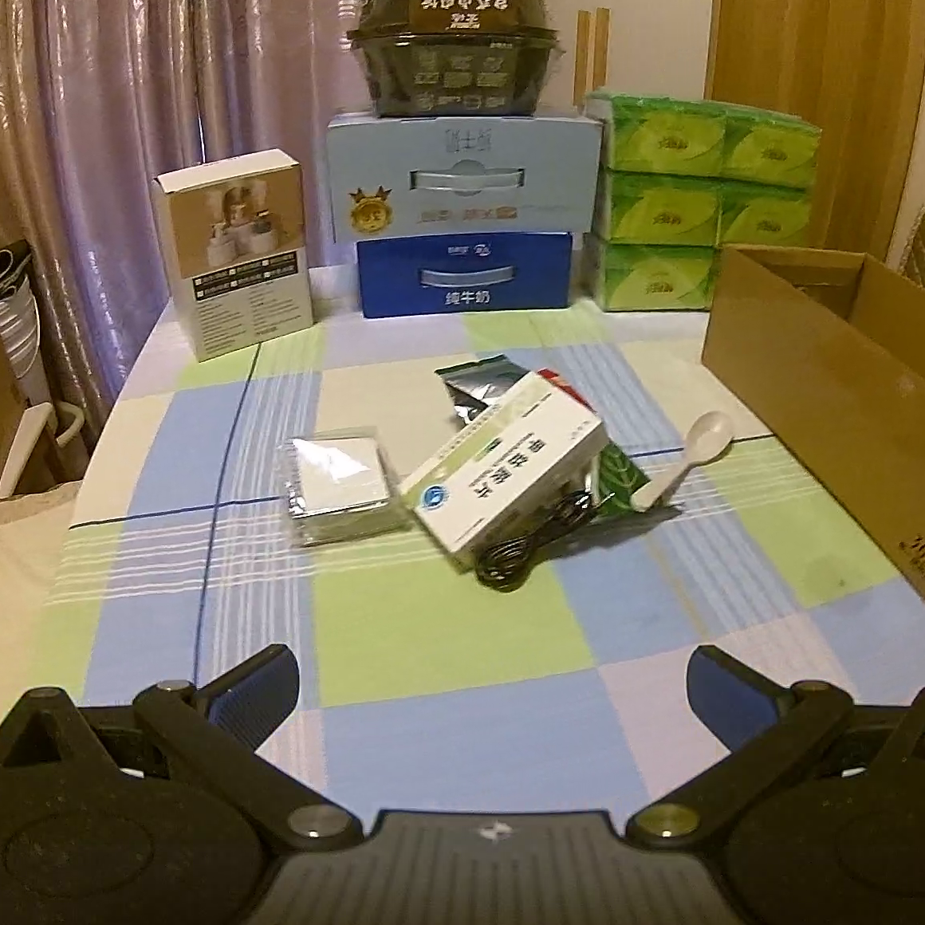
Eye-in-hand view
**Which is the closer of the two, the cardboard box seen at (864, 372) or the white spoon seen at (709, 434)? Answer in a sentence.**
Between the white spoon seen at (709, 434) and the cardboard box seen at (864, 372), the nearer to the camera turns out to be the cardboard box.

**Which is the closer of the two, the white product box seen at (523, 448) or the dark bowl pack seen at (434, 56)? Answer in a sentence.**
Between the dark bowl pack seen at (434, 56) and the white product box seen at (523, 448), the nearer to the camera turns out to be the white product box.

